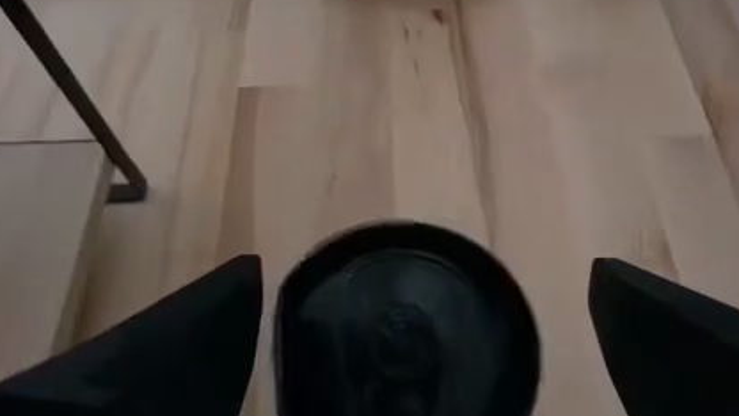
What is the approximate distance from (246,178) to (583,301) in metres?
0.188

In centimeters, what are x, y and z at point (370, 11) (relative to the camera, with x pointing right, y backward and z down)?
(0.1, -38.5, -13.3)

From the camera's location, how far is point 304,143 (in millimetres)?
332

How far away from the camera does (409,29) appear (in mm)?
374

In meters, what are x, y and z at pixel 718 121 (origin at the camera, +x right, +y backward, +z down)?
(0.205, -0.328, -0.051)

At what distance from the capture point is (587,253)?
291 millimetres

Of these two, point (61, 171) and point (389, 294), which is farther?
point (61, 171)

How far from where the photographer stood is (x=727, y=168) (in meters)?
0.312

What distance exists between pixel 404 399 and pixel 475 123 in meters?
0.245

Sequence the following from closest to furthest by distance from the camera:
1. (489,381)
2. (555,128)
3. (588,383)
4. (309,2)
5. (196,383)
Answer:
(196,383), (489,381), (588,383), (555,128), (309,2)

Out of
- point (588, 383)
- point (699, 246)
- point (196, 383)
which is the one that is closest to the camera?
point (196, 383)

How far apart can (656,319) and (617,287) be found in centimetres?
1.2

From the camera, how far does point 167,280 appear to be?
0.294 metres

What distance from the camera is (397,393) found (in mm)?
111

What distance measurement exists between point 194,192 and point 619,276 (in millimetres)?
263

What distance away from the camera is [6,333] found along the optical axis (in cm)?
23.6

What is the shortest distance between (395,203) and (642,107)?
161 millimetres

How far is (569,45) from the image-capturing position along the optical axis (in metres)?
0.362

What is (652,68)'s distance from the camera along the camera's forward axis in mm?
349

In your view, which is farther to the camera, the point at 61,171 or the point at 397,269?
the point at 61,171

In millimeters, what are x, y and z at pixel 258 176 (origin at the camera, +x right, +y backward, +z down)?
(-62, -322, -17)

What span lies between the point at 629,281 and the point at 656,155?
25.8 cm

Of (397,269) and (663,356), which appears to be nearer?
(663,356)
